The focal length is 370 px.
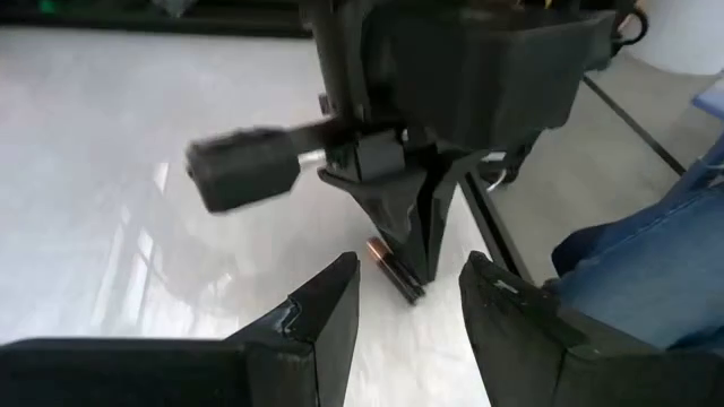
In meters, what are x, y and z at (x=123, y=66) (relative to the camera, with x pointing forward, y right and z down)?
(0.302, -0.201, -0.118)

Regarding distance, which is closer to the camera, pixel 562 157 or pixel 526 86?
pixel 526 86

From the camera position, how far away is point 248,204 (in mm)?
126

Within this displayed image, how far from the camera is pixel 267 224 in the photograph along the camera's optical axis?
21.7 centimetres

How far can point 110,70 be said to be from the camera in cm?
29.6

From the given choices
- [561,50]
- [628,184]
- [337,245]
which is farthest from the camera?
[628,184]

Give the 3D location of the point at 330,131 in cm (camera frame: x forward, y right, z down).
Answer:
(14.0, -1.3, -2.9)

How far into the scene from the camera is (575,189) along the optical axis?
1.24m

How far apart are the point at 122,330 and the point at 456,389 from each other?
15.7 cm

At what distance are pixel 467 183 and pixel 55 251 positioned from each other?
24.9 cm

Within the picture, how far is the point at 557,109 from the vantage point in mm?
109

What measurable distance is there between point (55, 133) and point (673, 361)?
321 mm

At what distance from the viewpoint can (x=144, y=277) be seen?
18.5cm

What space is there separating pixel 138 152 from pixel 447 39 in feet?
0.73

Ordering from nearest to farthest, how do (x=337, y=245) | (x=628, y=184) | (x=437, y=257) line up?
1. (x=437, y=257)
2. (x=337, y=245)
3. (x=628, y=184)

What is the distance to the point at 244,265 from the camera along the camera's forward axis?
19.7 centimetres

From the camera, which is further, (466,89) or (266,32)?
(266,32)

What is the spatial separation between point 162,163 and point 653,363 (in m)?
0.26

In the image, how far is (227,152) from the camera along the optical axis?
12.0 cm

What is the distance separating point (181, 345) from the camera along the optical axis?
0.04 metres

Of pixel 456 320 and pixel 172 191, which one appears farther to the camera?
pixel 172 191

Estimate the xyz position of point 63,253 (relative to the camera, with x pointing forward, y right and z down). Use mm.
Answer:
(188, -157, 24)

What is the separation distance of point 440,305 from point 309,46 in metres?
0.28
